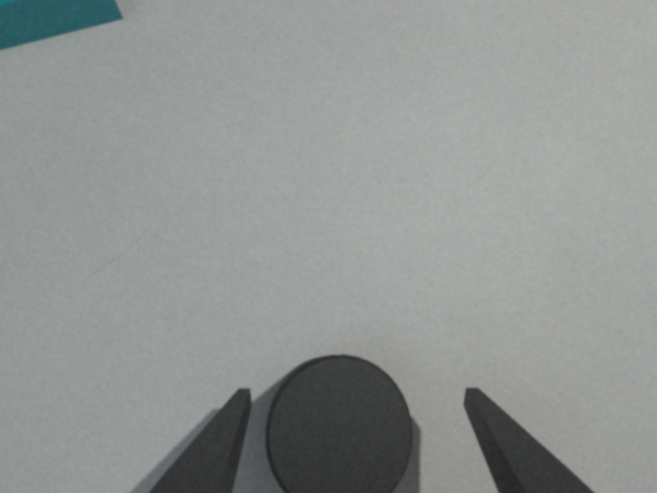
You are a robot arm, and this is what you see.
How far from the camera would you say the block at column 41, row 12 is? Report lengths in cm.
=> The camera is 15.6cm from the block at column 41, row 12.
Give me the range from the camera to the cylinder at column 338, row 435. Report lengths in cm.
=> Close to 10.5cm.
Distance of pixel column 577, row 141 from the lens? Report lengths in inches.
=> Maybe 7.3in.
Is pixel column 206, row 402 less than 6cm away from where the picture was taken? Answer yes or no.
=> No
